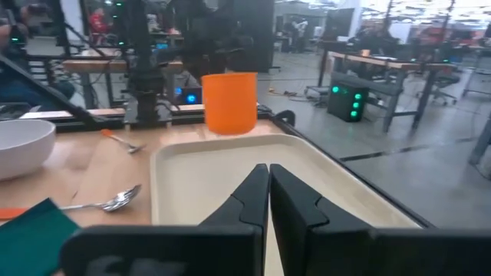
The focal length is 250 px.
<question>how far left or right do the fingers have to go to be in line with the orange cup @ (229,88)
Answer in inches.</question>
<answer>1.3 inches left</answer>
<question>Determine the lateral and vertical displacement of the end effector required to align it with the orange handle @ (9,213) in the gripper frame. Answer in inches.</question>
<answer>13.9 inches left, 6.9 inches down</answer>
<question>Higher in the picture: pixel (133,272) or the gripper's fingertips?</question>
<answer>the gripper's fingertips</answer>
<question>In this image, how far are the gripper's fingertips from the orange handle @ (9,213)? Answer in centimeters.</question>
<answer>44.0 centimeters</answer>
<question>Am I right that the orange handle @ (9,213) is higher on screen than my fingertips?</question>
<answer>no</answer>
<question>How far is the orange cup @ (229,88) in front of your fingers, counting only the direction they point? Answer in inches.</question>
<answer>10.4 inches</answer>
